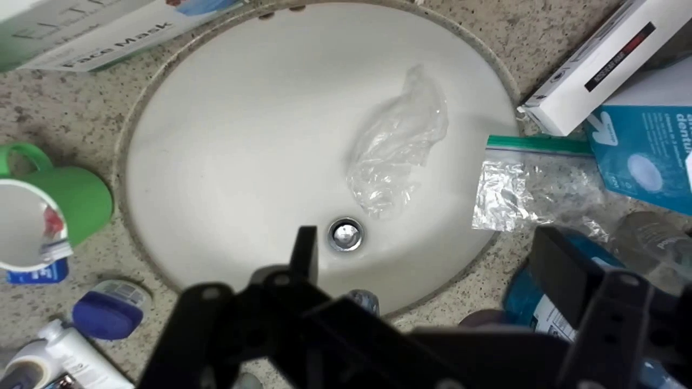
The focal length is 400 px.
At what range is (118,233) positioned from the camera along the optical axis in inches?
15.80

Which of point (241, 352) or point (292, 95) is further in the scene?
point (292, 95)

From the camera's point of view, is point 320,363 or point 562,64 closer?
point 320,363

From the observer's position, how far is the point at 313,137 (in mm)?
417

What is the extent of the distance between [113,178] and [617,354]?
0.42 metres

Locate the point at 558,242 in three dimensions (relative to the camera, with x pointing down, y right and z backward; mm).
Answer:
(17, 74, -141)

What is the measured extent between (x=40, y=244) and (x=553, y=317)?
0.46 metres

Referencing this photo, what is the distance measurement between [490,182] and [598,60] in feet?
0.48

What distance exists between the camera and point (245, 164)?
1.370ft

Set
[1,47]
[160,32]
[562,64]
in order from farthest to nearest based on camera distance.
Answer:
[562,64]
[160,32]
[1,47]

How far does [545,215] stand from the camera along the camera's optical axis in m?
0.43

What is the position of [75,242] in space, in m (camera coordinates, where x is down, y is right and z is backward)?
(0.040, -0.230, -0.333)

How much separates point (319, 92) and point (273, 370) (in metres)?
0.32

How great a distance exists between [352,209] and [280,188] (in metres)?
0.08

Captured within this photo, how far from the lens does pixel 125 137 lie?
15.09 inches

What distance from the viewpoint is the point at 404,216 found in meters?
0.45

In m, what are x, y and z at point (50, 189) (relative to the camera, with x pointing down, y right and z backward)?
(-0.005, -0.238, -0.316)

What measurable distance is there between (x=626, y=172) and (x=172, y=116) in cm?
44.6

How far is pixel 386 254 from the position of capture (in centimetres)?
46.1

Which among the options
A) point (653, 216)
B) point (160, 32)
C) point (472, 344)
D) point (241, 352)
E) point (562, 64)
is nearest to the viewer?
point (472, 344)

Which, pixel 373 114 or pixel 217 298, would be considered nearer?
pixel 217 298

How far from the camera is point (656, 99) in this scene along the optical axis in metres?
0.32

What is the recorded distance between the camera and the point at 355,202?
1.461 feet
